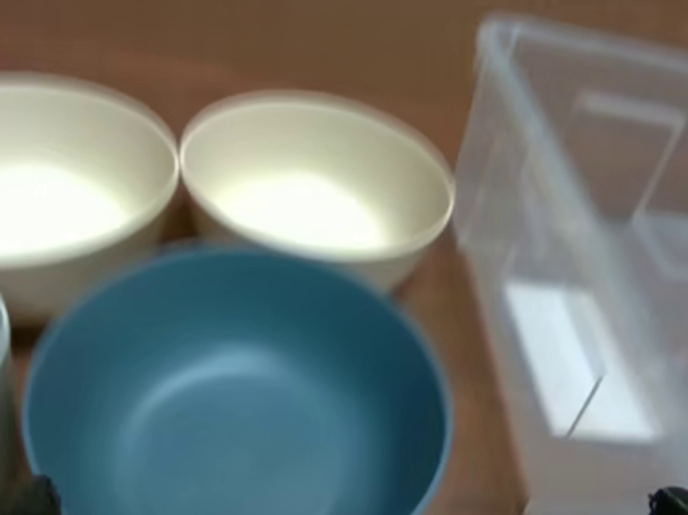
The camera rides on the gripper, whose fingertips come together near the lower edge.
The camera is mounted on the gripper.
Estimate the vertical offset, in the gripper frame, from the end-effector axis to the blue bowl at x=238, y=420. down: 11.7 centimetres
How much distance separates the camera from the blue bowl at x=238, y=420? 30.2 centimetres
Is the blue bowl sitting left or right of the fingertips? left
